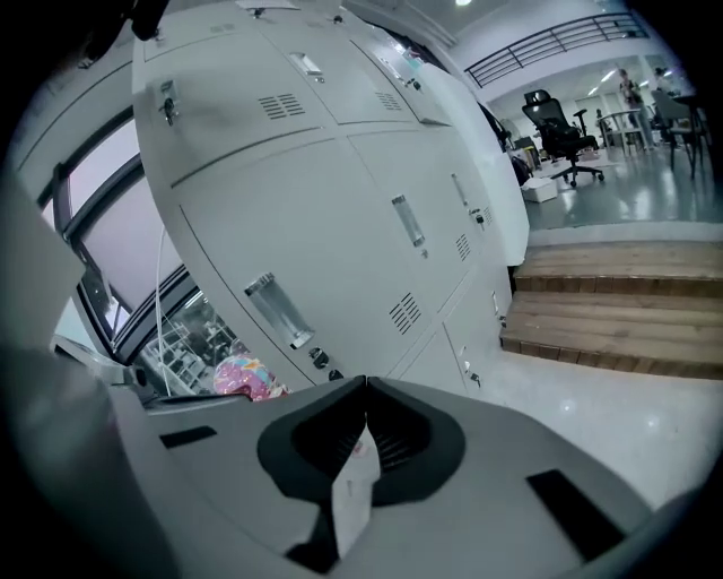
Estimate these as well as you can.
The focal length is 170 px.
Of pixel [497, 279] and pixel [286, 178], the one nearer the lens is pixel [286, 178].
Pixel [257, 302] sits 8.3 inches from the camera.
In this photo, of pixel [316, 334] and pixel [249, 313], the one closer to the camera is pixel [249, 313].
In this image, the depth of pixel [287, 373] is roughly 9.2 inches.
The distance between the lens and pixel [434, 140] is 16.2 inches.
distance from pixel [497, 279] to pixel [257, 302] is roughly 33.5 inches
